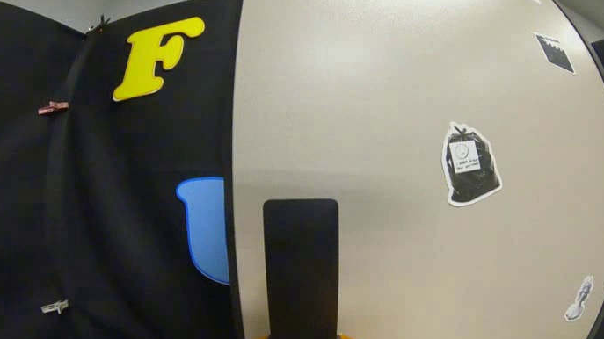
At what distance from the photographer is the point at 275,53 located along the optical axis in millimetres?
187

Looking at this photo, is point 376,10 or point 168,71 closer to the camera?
point 376,10

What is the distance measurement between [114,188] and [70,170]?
18.7 cm

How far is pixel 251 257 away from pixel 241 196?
4.8 cm

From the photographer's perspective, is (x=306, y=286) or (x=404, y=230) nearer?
(x=306, y=286)

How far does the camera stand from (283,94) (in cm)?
18.2

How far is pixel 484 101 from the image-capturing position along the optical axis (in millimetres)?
160

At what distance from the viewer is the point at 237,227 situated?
7.22 inches

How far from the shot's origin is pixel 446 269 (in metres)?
0.15

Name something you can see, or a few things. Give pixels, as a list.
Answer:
- shoe cabinet door [423, 263]

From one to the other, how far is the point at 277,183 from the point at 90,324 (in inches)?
32.01

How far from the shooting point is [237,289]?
184mm

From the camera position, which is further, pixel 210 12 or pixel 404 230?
pixel 210 12

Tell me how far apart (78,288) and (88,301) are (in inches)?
1.99

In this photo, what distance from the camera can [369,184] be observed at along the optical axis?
0.17 metres

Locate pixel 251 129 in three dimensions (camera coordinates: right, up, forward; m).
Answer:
(-0.033, 0.030, 0.183)

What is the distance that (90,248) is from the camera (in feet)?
2.01

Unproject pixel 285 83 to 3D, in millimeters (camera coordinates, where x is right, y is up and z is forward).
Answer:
(-11, 65, 183)
